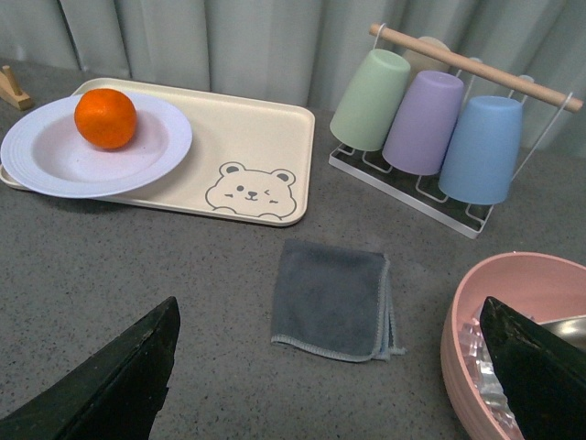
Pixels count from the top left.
lateral gap from the jaws to the pink bowl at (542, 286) (centimeters; positive means right) = 22.9
lateral gap from the jaws to the grey cloth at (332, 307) (centimeters; count right as positive) = 3.1
remaining TCP advance to the pink bowl (centimeters) = 19.5
up-down alignment to the grey cloth, tool frame (centimeters; count up as positive) = -18.9
the grey cloth offset from the fingertips along pointing direction (centimeters) = 20.4
